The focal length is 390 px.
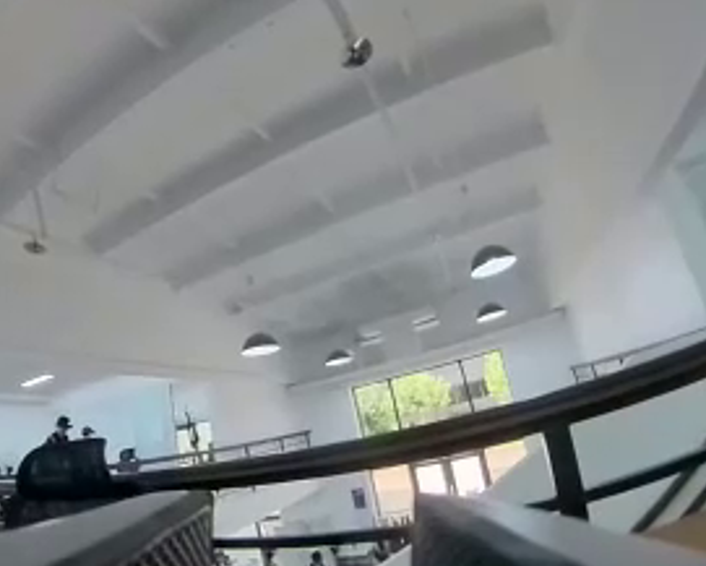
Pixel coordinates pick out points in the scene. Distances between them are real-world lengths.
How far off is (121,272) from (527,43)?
5551mm

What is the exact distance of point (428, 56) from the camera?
326.9cm

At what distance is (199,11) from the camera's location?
88.72 inches

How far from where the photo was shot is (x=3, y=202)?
288.8 centimetres

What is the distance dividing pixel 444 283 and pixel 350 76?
153.77 inches

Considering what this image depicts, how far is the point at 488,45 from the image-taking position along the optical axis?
3253 millimetres

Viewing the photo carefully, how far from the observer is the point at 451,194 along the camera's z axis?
5.173 m

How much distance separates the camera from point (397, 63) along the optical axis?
3.291 m

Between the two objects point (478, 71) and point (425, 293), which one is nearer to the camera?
point (478, 71)

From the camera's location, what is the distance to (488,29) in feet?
10.195

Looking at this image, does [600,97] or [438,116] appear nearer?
[600,97]

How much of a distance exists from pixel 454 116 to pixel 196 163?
2.763 meters

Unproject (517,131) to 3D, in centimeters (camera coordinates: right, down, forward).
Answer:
(201.5, -183.0, 451.0)

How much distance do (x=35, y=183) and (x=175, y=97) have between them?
152.8cm

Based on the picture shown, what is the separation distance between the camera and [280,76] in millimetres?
3084

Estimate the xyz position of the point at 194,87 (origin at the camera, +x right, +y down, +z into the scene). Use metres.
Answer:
(-1.272, -1.628, 2.868)

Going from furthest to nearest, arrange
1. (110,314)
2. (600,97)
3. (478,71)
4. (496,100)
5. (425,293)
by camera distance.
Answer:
(425,293)
(110,314)
(496,100)
(478,71)
(600,97)

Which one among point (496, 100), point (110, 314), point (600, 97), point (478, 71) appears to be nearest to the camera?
point (600, 97)

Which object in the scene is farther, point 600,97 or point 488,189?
point 488,189

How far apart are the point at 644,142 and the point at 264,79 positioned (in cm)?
302.7

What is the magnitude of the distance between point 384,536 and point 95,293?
16.545 ft

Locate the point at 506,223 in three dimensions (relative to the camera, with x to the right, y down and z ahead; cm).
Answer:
(230.6, -89.8, 572.9)

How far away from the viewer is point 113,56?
7.516 feet
